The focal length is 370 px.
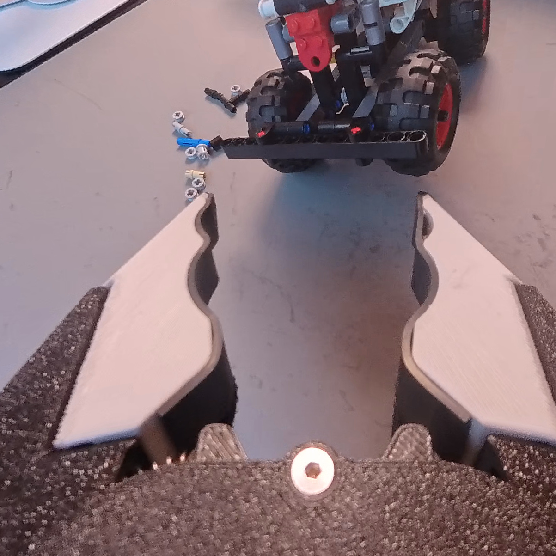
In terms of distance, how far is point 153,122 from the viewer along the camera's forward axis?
26.8 cm

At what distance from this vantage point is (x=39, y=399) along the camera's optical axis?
0.074 metres

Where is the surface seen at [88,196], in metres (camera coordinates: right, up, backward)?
(-0.118, 0.055, -0.253)

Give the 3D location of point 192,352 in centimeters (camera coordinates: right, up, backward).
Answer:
(-1.6, -1.4, -7.9)

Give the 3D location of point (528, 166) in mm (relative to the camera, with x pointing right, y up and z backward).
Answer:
(146, 65, -193)

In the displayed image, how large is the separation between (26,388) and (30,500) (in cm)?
2.2

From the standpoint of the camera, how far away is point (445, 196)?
19.8 centimetres

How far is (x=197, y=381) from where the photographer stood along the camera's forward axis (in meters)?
0.073

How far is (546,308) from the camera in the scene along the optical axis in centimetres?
7.9

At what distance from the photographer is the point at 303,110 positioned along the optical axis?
0.176 meters

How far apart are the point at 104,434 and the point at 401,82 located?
15.1 centimetres

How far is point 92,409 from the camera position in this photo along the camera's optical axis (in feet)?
0.234

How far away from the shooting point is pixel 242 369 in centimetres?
18.9

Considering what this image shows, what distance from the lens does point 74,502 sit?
0.198 ft
